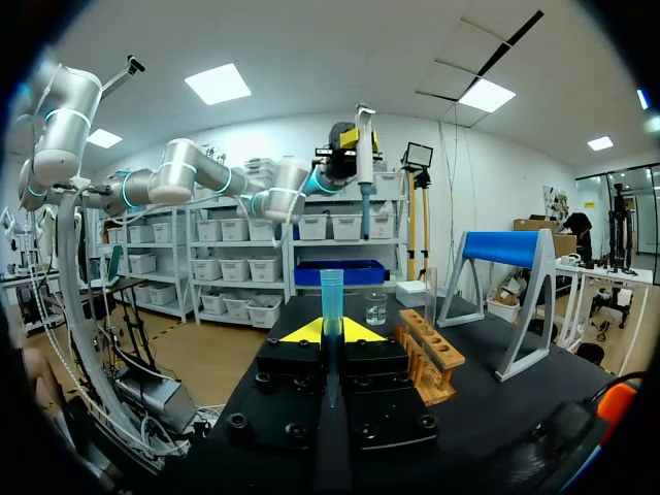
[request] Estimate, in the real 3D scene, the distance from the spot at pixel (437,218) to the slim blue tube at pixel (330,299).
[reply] ~283 centimeters
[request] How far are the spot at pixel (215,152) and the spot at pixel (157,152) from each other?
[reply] ~134 centimeters
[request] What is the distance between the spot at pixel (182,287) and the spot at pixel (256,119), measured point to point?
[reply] ~248 centimeters
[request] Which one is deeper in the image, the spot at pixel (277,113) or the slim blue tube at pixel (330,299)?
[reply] the spot at pixel (277,113)
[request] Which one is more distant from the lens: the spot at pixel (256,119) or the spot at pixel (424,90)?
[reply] the spot at pixel (256,119)
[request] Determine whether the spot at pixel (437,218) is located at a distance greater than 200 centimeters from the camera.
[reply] yes
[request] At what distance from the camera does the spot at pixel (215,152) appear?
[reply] ~253 centimeters
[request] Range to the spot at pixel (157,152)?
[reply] ~252 centimeters
